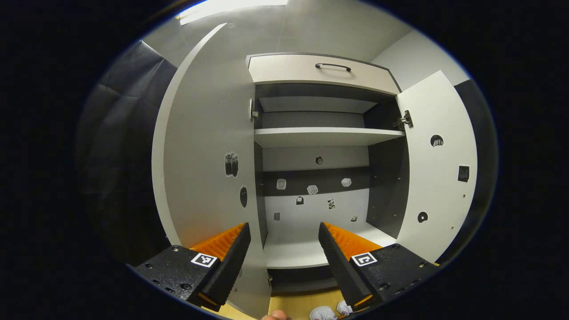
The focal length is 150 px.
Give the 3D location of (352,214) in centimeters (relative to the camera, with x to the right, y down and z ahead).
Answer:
(30.9, 27.4, 55.3)

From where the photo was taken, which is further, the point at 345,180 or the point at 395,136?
the point at 345,180

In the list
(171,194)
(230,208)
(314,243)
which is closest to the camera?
(171,194)

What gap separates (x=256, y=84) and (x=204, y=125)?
0.982 ft

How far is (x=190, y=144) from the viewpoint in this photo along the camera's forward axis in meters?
0.10

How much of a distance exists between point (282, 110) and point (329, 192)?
43.4cm

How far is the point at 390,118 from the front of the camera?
14.72 inches

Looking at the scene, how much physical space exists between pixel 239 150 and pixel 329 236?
0.20 meters

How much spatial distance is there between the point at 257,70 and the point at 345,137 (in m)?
0.35

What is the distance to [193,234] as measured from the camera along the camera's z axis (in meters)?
0.09

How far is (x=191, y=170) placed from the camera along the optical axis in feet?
0.34

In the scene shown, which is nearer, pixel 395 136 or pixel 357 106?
pixel 395 136

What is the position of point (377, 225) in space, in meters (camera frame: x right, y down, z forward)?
(0.393, 0.303, 0.447)

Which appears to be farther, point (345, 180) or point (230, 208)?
point (345, 180)

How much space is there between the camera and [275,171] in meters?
0.57

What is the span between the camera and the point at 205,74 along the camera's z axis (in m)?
0.11

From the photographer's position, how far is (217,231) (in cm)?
12.7

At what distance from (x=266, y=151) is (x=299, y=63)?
396 mm

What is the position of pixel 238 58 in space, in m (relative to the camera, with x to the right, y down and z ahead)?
(-0.089, -0.227, 0.192)

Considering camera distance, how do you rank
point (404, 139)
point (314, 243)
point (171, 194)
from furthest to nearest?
point (314, 243)
point (404, 139)
point (171, 194)

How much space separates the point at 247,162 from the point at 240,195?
85mm

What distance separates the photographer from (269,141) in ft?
1.41

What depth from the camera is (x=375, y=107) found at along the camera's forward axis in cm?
45.1
